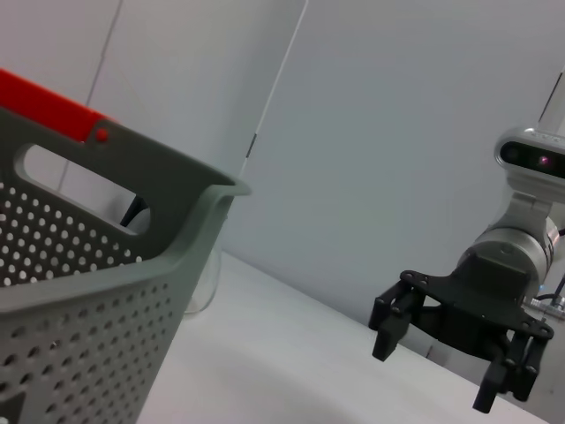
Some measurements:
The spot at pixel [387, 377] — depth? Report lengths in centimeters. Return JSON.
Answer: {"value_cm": 64.6}
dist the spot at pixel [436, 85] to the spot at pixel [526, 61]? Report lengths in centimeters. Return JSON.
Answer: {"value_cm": 12.3}
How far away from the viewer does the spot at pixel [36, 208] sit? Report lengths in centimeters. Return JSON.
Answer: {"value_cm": 37.1}
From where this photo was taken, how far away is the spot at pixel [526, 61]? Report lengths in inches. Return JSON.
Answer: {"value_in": 29.9}
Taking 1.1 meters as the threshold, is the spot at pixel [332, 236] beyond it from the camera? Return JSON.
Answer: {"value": false}
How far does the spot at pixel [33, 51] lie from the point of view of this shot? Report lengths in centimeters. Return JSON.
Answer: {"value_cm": 45.6}
